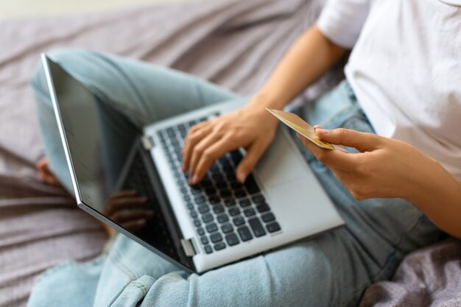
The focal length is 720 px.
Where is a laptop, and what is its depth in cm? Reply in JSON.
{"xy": [169, 193], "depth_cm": 87.3}
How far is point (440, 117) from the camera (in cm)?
77.2
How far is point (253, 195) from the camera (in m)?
0.847
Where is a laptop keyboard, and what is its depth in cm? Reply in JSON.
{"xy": [219, 197], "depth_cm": 85.2}
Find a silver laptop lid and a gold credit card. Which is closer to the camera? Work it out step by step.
Silver laptop lid: at (107, 165), depth ≈ 90.2 cm
Gold credit card: at (303, 128), depth ≈ 68.6 cm
Depths: 68.6 < 90.2
Closer to the camera: gold credit card
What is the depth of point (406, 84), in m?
0.801
